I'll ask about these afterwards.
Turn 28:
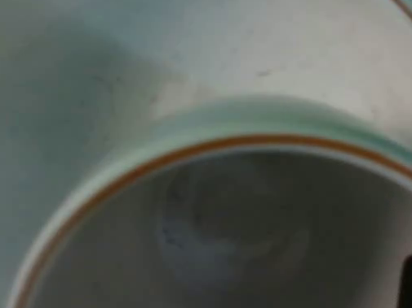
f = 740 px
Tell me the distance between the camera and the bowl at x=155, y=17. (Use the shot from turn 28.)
about 203 millimeters
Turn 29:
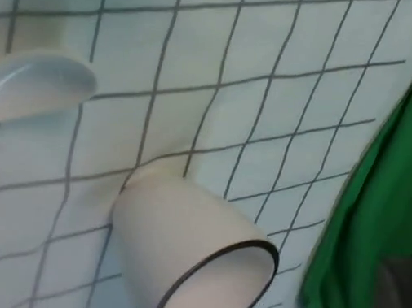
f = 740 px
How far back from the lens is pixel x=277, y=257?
about 385 millimeters
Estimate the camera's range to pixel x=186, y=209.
about 378 millimeters
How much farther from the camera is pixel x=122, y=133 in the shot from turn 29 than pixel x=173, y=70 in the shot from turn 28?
173 millimeters
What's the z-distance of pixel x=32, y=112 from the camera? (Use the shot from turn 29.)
about 324 millimeters
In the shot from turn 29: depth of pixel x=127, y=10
about 330 millimeters
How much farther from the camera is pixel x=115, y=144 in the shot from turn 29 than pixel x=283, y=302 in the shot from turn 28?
197 millimeters
